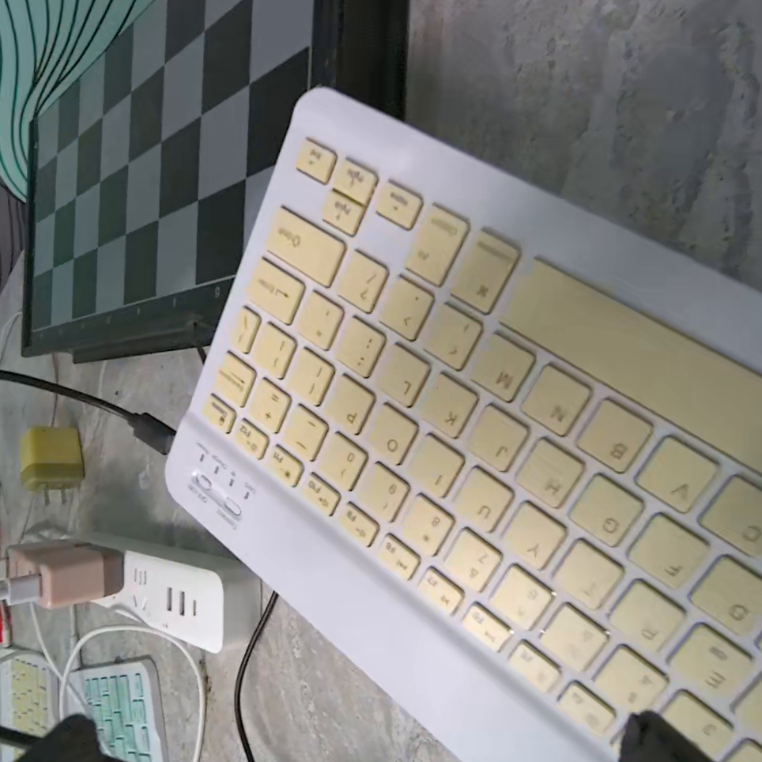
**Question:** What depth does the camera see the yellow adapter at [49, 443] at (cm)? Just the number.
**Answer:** 43.4

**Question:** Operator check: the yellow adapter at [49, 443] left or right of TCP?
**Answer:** left

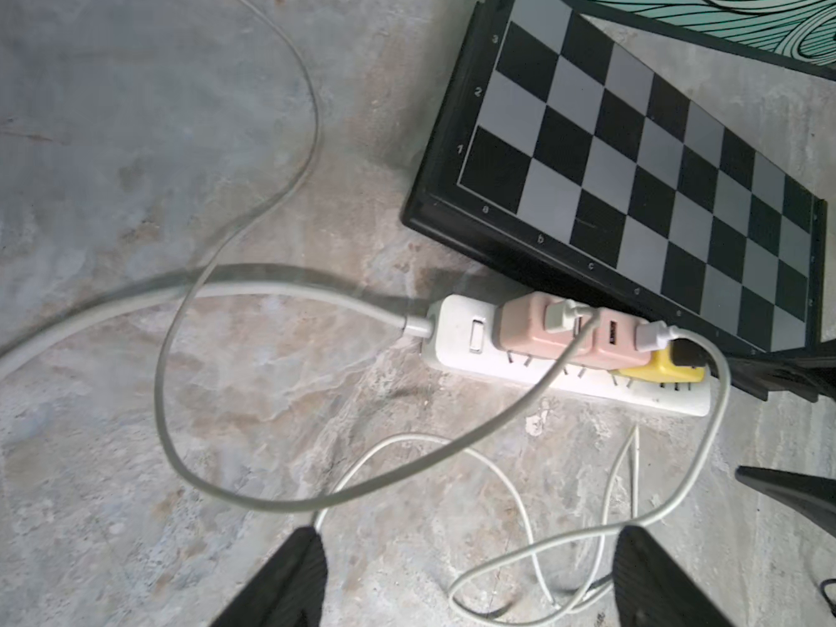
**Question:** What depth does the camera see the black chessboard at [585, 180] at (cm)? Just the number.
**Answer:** 28.4

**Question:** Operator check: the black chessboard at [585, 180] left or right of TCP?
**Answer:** right

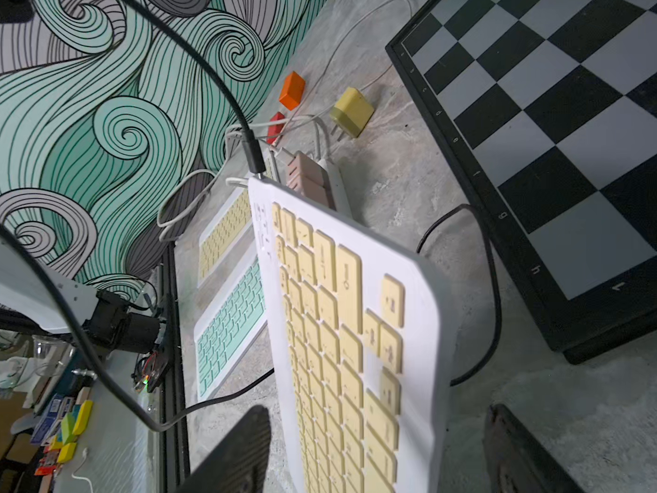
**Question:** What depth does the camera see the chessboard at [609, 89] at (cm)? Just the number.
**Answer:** 18.2

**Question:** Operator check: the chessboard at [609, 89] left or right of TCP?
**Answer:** right

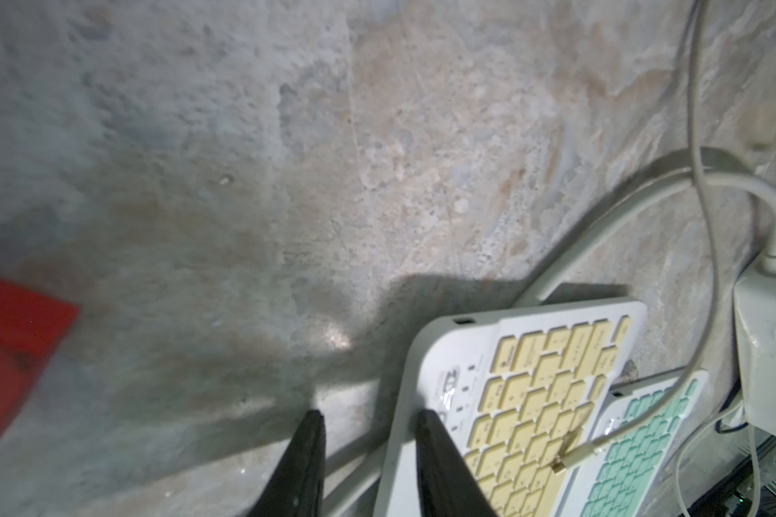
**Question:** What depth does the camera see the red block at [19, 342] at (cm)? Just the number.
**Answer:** 5.2

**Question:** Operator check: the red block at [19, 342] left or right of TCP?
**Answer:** left

